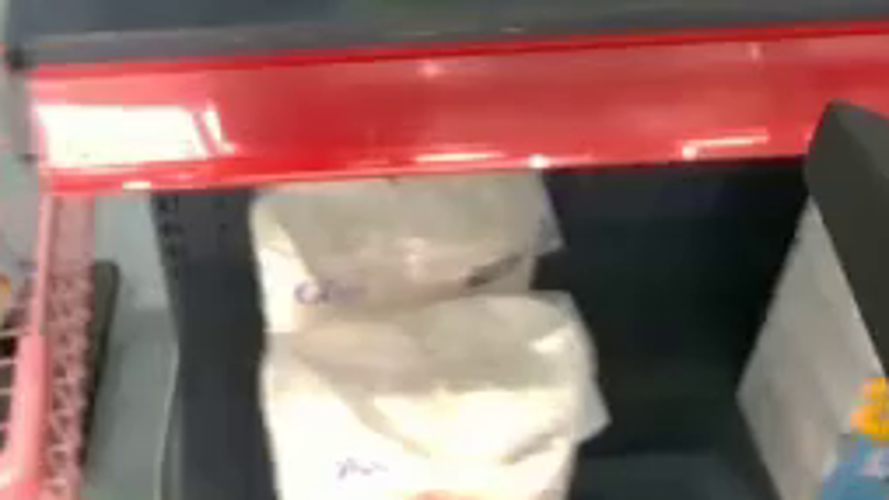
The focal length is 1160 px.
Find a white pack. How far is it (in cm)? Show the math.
Pixel: (379, 243)
Edges: (256, 262), (554, 220)
Apparent span = sqrt((554 - 256)**2 + (262 - 220)**2) = 301 px
Actual span ~ 16.8 cm
Depth = focal length * actual span / apparent span = 1160 * 16.8 / 301 = 64.7 cm
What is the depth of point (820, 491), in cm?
62.5
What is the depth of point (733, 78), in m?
0.337
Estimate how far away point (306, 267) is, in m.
0.638
